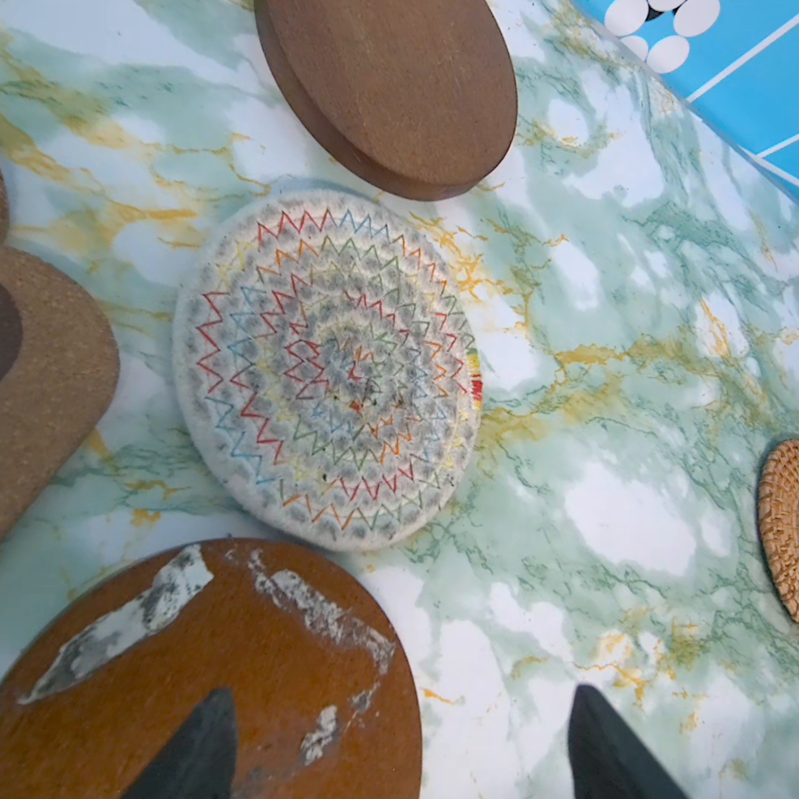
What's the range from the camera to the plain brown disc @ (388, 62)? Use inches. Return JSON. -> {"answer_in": 7.7}
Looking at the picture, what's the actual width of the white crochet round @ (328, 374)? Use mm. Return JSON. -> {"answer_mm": 103}
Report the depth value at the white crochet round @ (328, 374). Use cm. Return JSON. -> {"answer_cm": 16.5}
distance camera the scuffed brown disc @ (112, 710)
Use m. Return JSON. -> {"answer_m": 0.119}
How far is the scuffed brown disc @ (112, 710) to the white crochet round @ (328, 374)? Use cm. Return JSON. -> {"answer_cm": 9.4}
